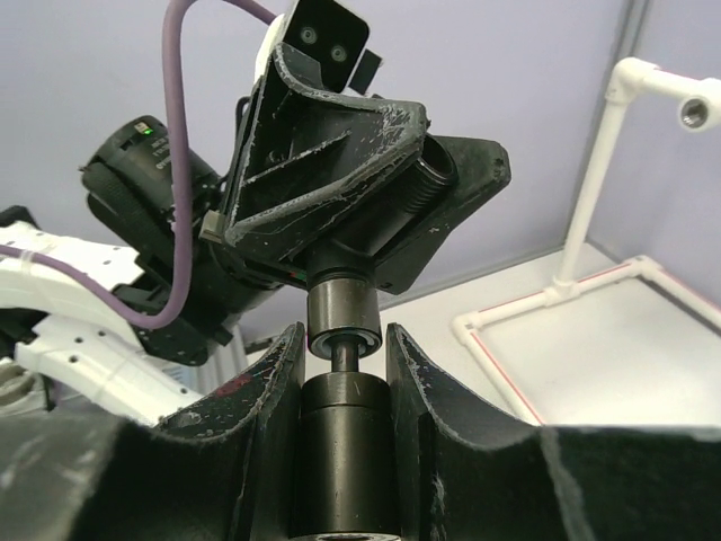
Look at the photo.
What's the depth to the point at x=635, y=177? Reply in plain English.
It's 795 millimeters away.
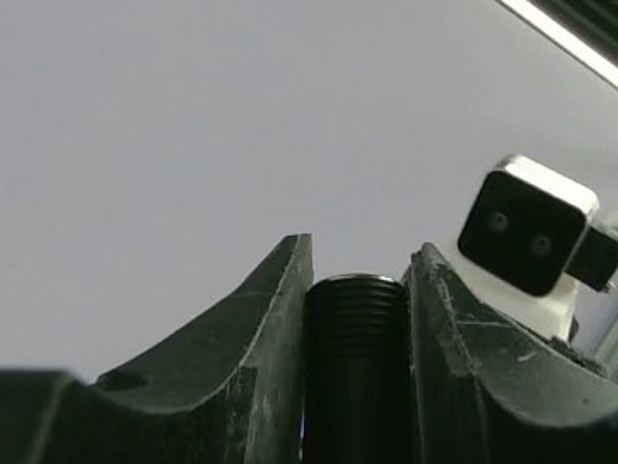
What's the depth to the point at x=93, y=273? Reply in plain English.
It's 846 millimeters away.
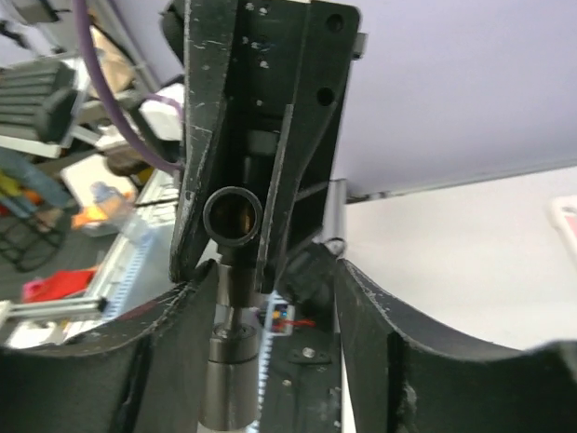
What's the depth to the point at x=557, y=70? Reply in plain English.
It's 585 millimeters away.
